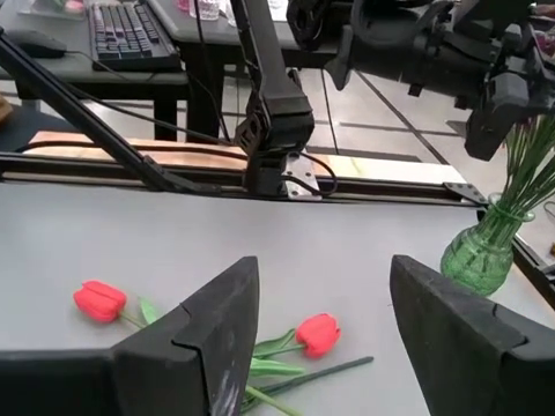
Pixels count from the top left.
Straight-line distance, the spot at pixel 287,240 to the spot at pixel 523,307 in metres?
Just about 0.314m.
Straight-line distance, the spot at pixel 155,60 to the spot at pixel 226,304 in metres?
Just about 0.734m.
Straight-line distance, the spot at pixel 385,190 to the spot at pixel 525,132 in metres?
Just about 0.292m.
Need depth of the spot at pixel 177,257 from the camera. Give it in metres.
Depth: 0.440m.
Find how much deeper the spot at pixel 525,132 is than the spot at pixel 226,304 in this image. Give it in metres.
Close to 0.259m.
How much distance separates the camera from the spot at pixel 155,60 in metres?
0.708m from the camera.
